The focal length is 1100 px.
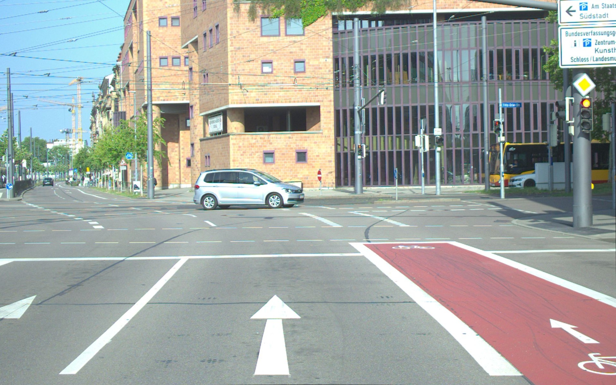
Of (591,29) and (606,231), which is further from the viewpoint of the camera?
(591,29)

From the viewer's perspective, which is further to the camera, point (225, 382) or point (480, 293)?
point (480, 293)

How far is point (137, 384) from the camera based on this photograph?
777cm

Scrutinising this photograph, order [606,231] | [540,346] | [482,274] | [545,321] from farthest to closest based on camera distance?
[606,231] → [482,274] → [545,321] → [540,346]

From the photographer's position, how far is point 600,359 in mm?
8651

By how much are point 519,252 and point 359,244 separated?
3.67 m

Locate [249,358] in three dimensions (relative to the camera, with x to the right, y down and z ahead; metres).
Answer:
(-0.46, 1.35, 8.82)

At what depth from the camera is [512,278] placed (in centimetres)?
1489

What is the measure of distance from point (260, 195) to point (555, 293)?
1225 inches

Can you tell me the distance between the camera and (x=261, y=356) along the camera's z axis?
8.92m

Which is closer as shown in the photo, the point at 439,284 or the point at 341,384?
the point at 341,384

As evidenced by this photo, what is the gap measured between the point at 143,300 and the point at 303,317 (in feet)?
7.60

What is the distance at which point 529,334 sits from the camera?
1001 cm

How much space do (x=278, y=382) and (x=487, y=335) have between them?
288cm

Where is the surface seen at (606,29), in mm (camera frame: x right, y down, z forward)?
(7350, -3862, 26878)

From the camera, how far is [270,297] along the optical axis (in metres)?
12.9

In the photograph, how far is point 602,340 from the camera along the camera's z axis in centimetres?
964

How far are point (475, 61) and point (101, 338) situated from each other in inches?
2763

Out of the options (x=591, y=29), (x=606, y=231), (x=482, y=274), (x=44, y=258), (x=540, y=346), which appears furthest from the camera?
(x=591, y=29)

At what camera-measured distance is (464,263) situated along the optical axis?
1703 centimetres

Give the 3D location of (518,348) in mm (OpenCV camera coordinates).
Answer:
(1798, 1341, 9280)

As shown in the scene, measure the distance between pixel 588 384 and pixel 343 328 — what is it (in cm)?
310

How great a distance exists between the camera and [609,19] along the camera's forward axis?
26.8 m
